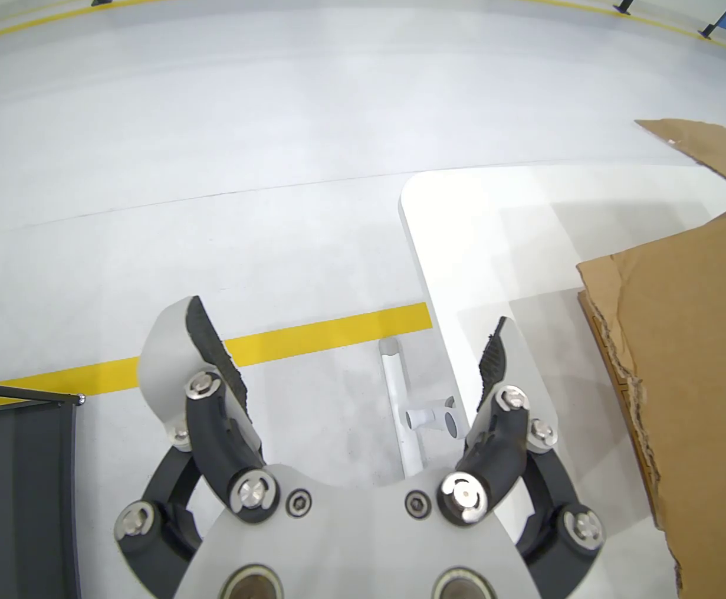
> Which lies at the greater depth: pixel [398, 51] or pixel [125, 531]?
pixel [398, 51]
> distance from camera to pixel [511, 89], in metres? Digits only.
1.60
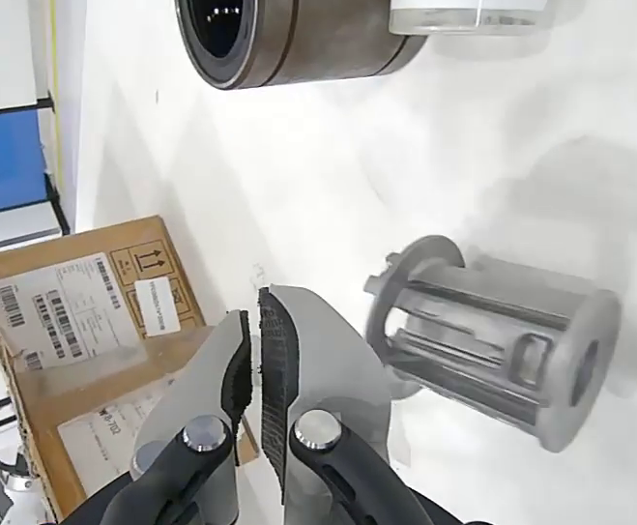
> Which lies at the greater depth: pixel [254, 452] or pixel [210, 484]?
pixel [254, 452]
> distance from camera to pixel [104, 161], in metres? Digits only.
0.53
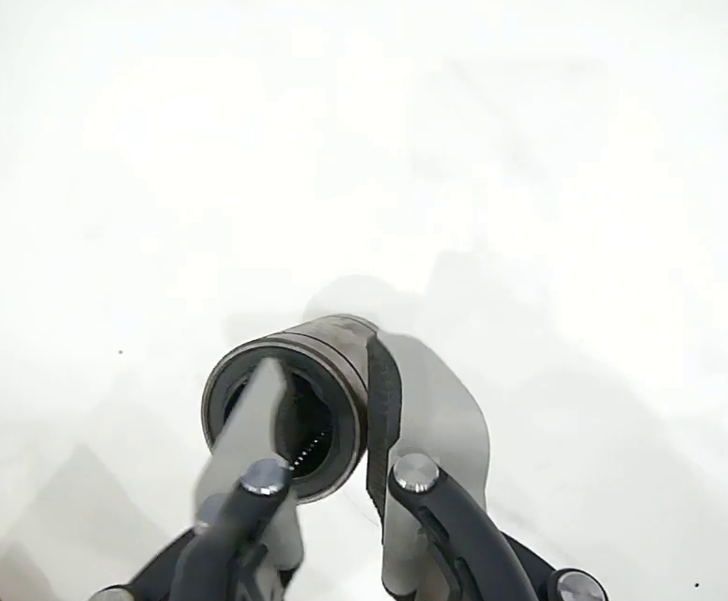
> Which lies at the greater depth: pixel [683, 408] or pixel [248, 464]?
pixel [683, 408]
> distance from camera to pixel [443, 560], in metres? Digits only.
0.07
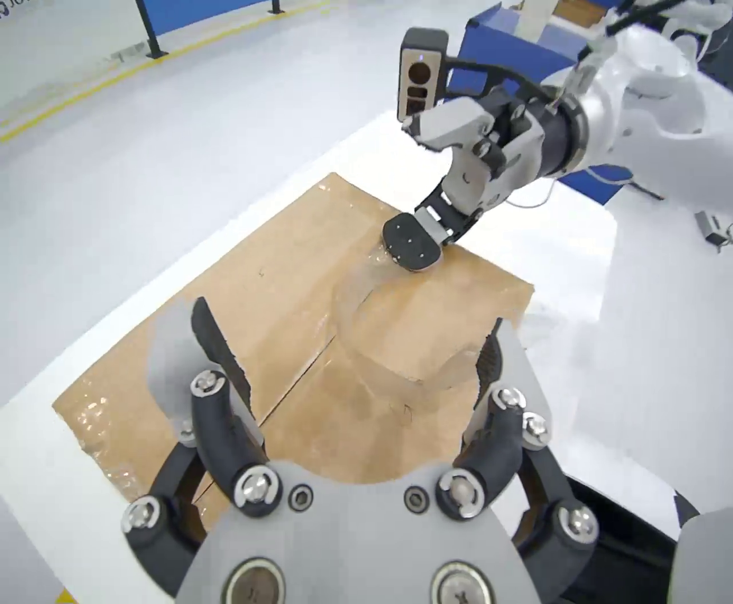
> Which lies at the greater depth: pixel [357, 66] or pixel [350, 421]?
pixel [357, 66]
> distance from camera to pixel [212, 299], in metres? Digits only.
0.21
